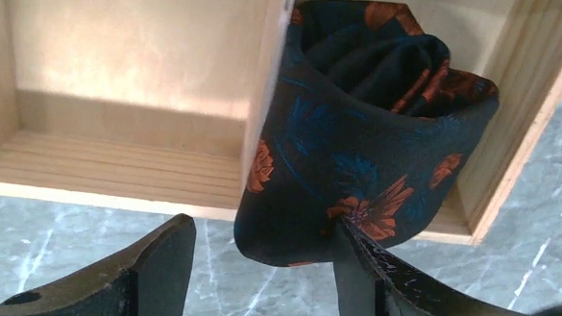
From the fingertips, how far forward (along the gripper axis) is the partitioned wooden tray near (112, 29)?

Around 78 millimetres to go.

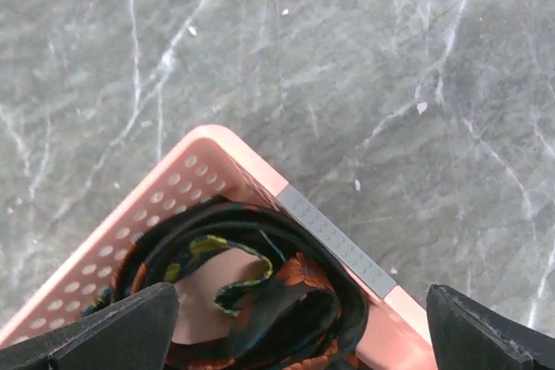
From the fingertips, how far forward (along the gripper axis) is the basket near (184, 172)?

Around 121 millimetres to go.

